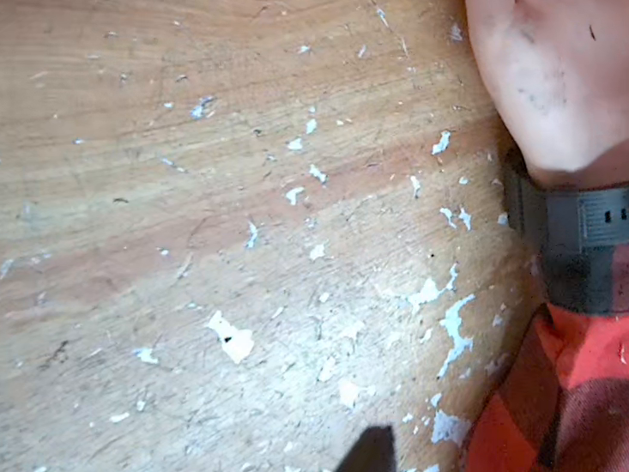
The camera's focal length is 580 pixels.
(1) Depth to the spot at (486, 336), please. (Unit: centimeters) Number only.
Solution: 27.4
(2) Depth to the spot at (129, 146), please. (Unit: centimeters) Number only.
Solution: 20.2
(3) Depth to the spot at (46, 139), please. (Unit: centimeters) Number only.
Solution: 19.5
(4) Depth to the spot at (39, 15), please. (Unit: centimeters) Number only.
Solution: 18.7
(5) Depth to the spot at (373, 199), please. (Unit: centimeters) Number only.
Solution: 23.6
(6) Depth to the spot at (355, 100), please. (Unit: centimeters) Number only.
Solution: 22.4
